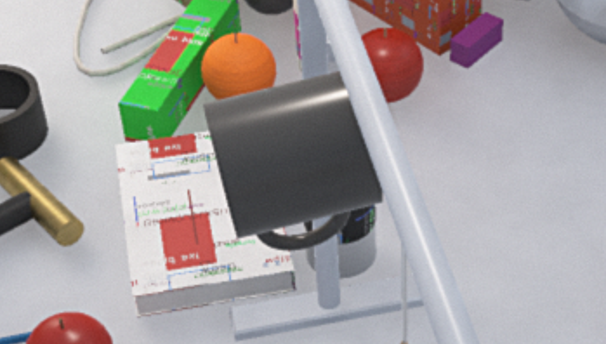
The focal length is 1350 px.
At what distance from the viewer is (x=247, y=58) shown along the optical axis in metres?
1.266

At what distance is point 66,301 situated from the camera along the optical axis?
44.42 inches

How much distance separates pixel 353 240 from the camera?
110.3cm

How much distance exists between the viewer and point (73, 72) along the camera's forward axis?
4.469ft

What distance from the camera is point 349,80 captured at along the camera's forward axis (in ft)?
2.461

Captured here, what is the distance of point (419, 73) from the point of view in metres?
1.273

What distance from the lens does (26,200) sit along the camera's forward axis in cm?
118.8

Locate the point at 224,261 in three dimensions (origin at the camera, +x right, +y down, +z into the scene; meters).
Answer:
(-0.064, 0.074, 1.118)

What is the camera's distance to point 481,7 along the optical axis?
1.359m

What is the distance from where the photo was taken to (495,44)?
135.9cm
